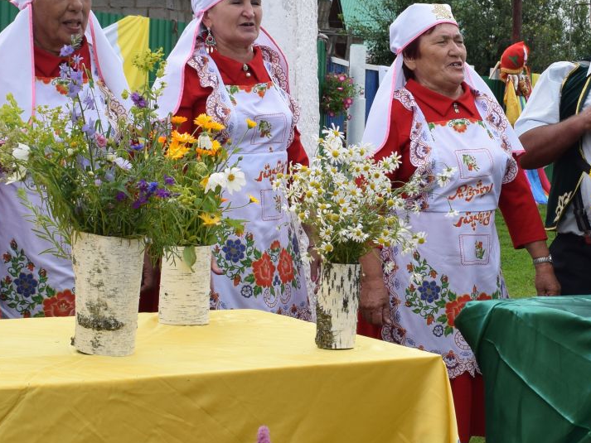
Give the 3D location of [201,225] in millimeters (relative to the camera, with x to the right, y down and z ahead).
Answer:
(-238, 10, 3349)

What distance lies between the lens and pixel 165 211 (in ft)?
9.86

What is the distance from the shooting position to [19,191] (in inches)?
125

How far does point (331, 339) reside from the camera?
3170 mm

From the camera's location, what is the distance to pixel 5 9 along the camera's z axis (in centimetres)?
1139

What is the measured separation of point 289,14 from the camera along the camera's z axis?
18.5 feet

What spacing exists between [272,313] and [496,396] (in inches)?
29.8

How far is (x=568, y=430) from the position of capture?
3.67m

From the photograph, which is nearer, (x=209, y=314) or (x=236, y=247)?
(x=209, y=314)

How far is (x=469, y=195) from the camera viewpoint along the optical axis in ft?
15.1

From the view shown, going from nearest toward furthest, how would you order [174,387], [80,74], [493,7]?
[174,387]
[80,74]
[493,7]

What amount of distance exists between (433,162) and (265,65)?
71 cm

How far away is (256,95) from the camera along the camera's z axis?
4593 millimetres

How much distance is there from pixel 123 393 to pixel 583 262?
2.52m

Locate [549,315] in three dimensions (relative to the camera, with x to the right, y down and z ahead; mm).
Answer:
(750, 280, 3783)

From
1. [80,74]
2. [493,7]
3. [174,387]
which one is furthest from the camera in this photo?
[493,7]

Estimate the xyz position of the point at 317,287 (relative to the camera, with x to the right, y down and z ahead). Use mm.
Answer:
(55, 166, 3254)

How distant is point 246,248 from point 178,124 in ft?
3.61

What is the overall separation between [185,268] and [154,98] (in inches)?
19.3

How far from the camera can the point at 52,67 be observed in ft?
14.1

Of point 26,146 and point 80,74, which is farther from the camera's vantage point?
point 80,74

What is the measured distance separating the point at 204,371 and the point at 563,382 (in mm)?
1299

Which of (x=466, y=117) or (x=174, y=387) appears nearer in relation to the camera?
(x=174, y=387)
